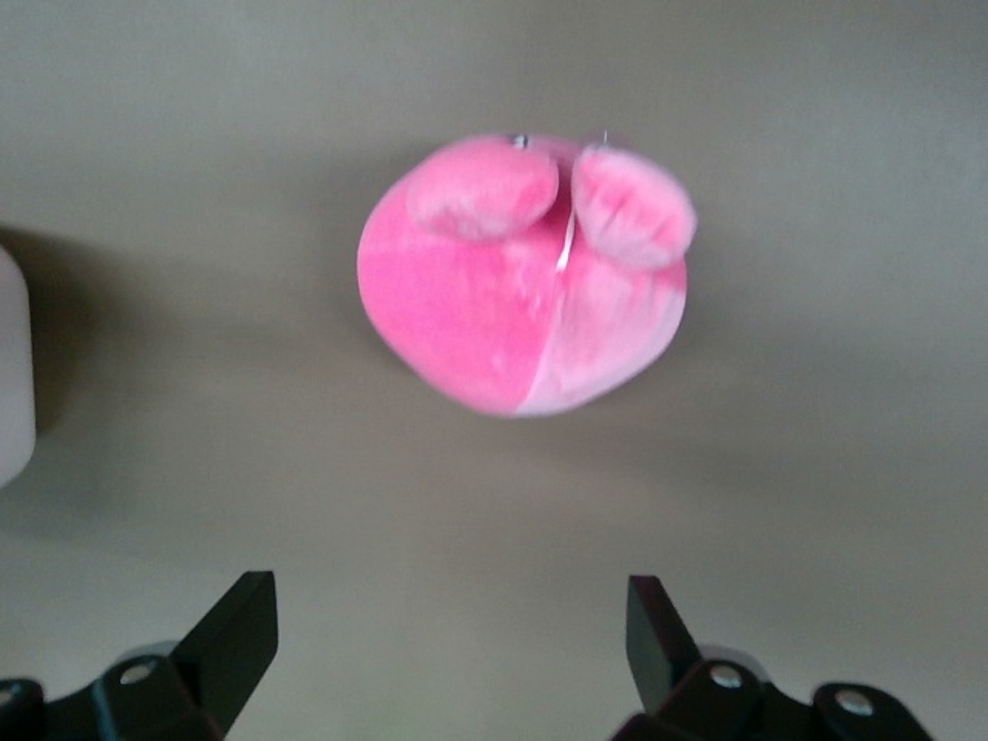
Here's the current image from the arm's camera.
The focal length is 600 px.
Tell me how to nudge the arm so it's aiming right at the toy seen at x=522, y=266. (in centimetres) 2.3 cm to the right and 9.4 cm up
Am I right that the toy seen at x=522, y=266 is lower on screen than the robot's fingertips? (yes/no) No
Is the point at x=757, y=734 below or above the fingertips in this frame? Below
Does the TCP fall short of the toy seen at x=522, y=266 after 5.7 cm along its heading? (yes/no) Yes
